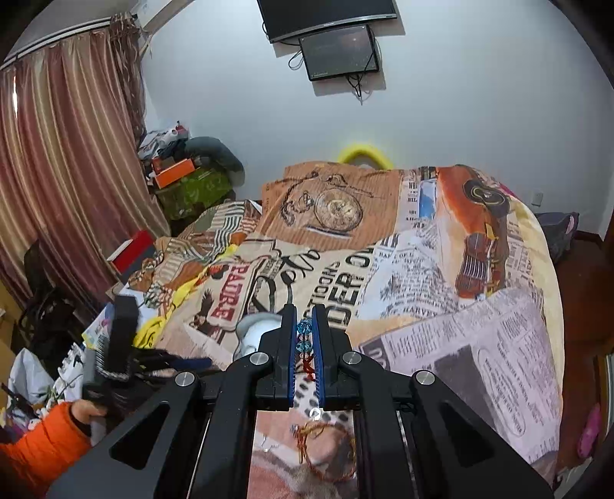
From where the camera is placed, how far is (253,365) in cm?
7.5

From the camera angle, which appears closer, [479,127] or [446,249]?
[446,249]

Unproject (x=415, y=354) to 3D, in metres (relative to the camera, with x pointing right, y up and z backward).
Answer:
(0.133, -0.115, -0.232)

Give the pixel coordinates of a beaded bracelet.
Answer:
[304, 334]

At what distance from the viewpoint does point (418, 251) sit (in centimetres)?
37.9

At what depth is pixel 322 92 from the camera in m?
1.145

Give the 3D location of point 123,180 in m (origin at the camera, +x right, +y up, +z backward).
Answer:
(-1.345, 0.565, -1.390)

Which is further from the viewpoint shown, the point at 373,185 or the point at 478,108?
the point at 478,108

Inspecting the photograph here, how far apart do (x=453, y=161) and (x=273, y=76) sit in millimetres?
1195

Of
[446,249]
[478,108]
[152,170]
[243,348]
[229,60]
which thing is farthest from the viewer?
[152,170]

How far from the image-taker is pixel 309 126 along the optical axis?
1320 millimetres

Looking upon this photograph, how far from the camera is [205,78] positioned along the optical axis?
1299 mm

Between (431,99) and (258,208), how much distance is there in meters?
1.093

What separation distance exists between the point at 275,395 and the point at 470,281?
1.267ft

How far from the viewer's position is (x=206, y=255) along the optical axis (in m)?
0.980

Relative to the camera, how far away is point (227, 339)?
343mm

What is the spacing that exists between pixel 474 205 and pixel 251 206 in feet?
2.953

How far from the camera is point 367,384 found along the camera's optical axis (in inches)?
2.54
